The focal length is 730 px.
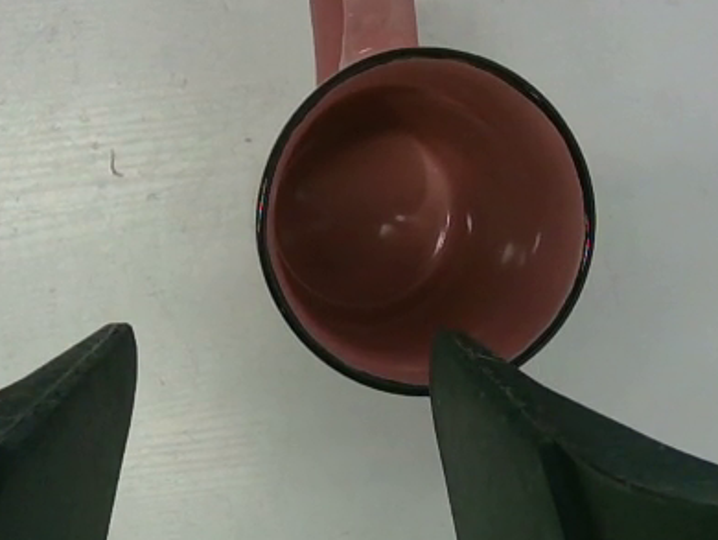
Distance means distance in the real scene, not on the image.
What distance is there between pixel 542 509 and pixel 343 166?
0.694 feet

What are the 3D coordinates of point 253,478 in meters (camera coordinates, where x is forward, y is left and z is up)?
(0.300, 0.044, -0.086)

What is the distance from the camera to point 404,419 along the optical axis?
30.8 cm

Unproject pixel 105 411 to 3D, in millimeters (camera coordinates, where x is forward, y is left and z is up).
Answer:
(123, 44, -25)

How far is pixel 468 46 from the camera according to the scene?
29.8 centimetres

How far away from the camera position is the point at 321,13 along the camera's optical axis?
0.229 m

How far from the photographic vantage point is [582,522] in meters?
0.077

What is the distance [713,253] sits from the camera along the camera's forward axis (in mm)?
323

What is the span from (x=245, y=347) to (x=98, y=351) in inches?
6.89

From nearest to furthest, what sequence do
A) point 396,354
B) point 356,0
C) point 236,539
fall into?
point 356,0 → point 396,354 → point 236,539

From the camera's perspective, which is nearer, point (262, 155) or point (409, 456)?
point (262, 155)

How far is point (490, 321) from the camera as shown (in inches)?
8.30

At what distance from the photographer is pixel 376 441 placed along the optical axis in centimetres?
30.7

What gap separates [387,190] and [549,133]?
0.365 feet

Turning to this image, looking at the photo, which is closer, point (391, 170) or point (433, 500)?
point (391, 170)

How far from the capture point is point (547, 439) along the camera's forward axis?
0.089 m

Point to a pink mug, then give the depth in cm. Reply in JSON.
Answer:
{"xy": [426, 218], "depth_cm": 29.3}

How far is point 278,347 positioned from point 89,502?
7.23 inches
